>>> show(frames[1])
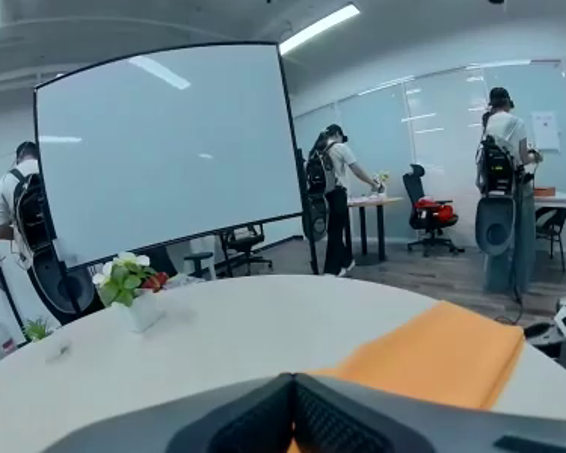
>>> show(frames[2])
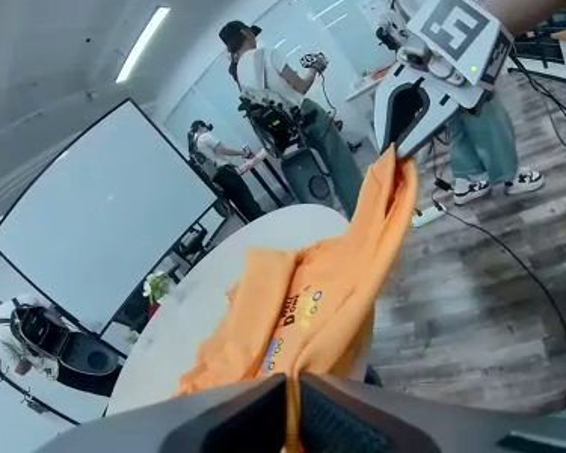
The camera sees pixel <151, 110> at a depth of 391 cm.
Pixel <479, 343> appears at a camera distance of 64 cm.
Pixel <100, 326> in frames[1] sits 40 cm from the camera.
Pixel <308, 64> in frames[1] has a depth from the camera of 363 cm.
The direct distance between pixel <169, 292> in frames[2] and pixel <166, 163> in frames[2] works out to 94 cm.
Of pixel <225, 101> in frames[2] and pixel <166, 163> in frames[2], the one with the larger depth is pixel <225, 101> in frames[2].
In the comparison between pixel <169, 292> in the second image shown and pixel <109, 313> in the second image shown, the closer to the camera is pixel <169, 292> in the second image shown.
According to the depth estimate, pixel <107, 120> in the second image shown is 115 cm from the camera.
